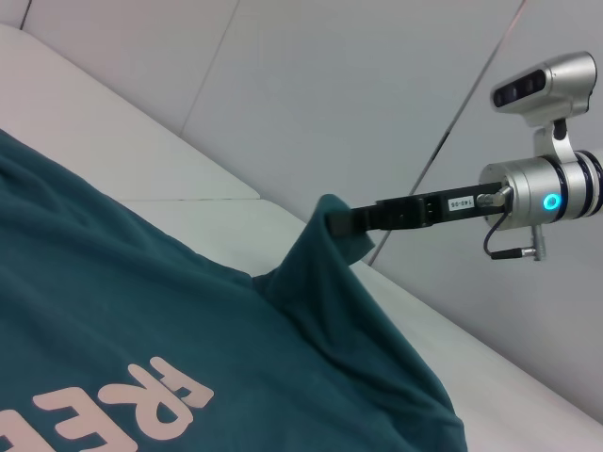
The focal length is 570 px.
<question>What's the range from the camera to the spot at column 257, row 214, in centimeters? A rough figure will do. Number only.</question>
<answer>77</answer>
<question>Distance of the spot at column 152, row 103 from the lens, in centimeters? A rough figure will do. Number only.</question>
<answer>96</answer>
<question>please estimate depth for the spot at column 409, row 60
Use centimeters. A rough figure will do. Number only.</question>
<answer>77</answer>
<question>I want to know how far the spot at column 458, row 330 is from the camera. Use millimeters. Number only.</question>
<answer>745</answer>
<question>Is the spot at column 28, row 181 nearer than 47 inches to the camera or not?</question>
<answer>yes</answer>
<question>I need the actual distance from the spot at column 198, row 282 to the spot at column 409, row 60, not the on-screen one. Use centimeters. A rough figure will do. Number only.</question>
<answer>48</answer>
